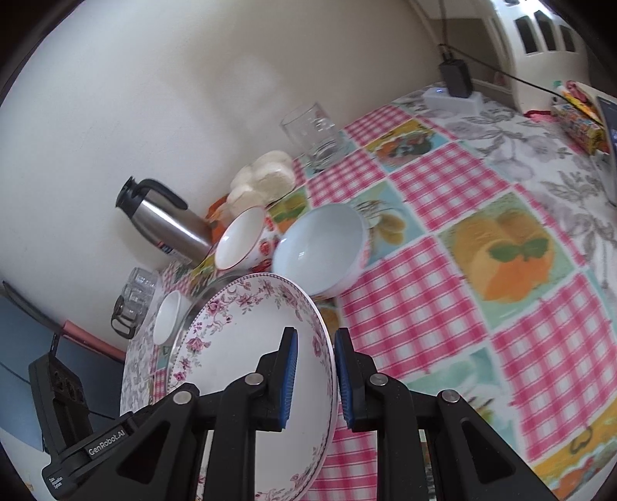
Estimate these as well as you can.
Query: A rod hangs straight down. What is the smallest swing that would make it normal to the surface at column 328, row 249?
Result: 11°
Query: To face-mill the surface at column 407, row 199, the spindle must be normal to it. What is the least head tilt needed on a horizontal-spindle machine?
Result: 90°
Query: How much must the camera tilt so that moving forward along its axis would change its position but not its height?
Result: 40°
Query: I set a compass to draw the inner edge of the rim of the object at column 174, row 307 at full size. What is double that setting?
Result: 107mm
